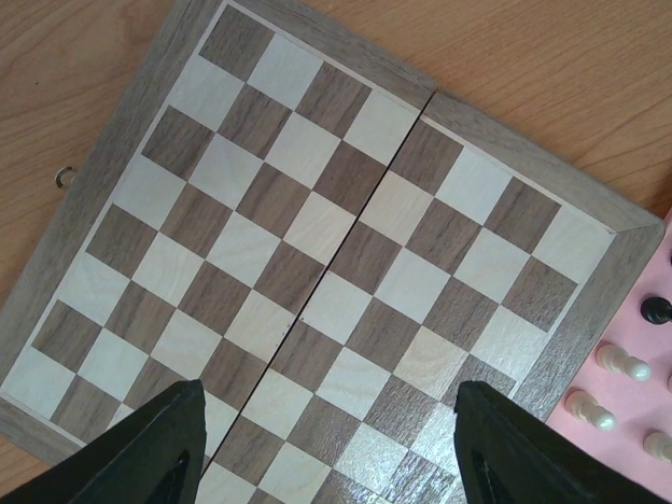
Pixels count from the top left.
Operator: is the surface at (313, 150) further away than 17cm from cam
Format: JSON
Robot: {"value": true}
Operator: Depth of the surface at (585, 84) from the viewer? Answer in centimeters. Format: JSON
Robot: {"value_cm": 24.4}
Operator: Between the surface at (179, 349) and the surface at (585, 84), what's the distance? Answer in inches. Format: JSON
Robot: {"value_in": 10.8}
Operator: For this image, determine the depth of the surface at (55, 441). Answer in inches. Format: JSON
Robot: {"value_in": 9.0}
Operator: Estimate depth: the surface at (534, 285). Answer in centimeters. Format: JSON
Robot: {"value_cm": 22.3}
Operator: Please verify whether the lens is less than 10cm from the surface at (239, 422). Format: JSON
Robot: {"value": false}
